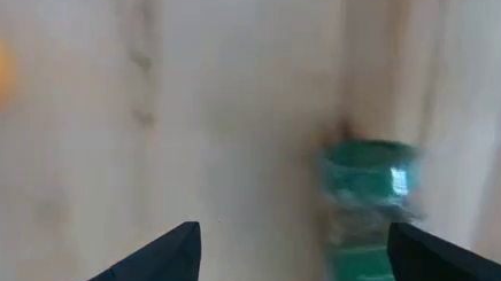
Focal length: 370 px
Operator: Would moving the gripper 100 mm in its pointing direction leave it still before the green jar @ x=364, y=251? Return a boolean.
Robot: False
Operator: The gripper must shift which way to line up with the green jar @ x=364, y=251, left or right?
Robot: Right
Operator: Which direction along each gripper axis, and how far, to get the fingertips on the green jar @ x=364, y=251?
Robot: Right 35 mm, then down 34 mm, then forward 44 mm
